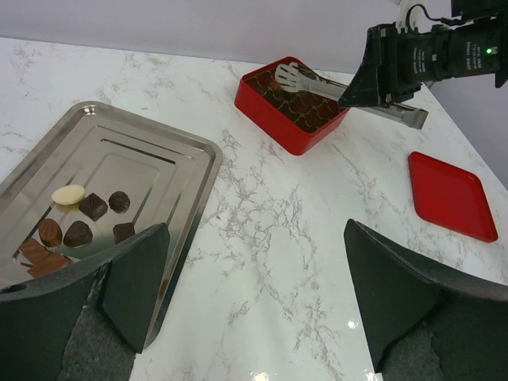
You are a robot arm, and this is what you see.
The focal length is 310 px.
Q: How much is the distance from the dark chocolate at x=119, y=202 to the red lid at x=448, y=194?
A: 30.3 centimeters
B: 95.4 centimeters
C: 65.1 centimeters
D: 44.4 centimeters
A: C: 65.1 centimeters
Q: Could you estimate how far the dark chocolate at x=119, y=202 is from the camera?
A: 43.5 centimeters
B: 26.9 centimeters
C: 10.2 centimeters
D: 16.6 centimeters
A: A: 43.5 centimeters
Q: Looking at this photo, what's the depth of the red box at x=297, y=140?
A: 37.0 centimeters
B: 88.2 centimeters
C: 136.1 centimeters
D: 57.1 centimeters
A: D: 57.1 centimeters
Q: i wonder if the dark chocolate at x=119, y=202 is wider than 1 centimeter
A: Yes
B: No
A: A: Yes
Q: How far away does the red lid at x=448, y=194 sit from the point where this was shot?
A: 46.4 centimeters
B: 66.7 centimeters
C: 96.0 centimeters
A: B: 66.7 centimeters
